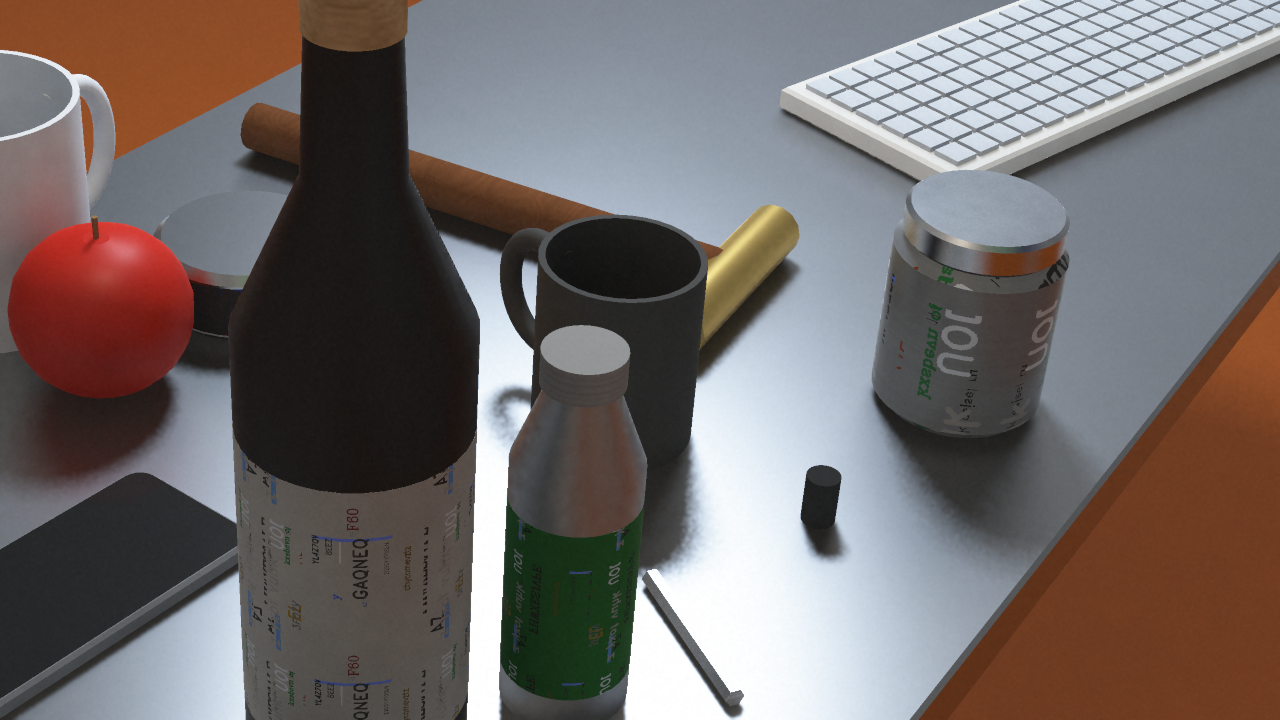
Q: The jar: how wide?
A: 0.075 meters
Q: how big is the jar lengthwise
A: 0.118 meters
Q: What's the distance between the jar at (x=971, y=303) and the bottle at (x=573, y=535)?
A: 0.254 meters
